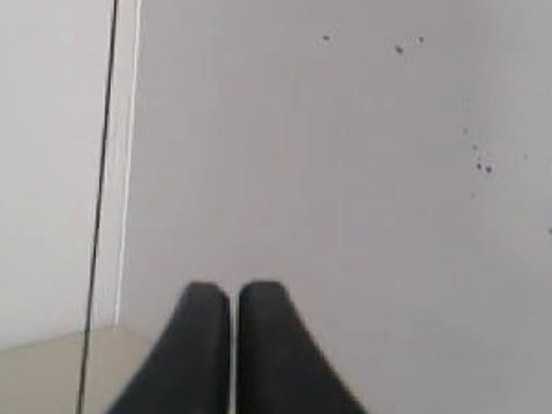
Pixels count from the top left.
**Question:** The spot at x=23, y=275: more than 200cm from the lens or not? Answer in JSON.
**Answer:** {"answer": false}

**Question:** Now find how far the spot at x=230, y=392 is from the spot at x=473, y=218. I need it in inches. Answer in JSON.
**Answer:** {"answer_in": 29.7}

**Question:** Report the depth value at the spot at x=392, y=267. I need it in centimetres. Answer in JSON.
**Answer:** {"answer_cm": 89.7}

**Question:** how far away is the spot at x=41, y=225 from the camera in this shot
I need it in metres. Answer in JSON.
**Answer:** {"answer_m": 1.106}

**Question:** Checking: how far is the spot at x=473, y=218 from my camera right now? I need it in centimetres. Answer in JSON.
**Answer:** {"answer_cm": 83.1}

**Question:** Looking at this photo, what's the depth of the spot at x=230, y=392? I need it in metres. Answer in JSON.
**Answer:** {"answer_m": 0.098}

